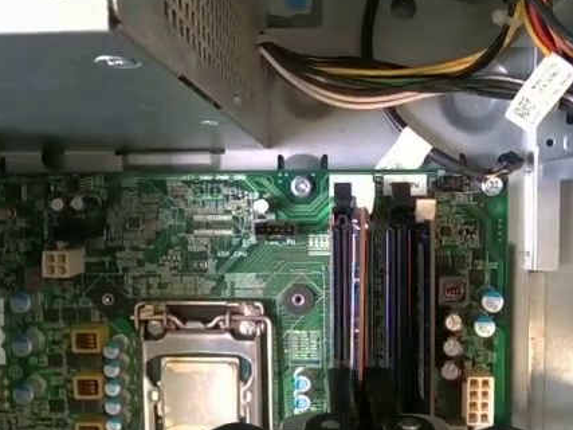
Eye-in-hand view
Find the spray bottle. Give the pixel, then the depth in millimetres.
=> I can't spot any spray bottle.
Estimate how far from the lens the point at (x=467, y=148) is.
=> I'd say 207 mm.
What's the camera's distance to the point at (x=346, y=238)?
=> Depth: 189 mm.
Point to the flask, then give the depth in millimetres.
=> There isn't a flask in this view.
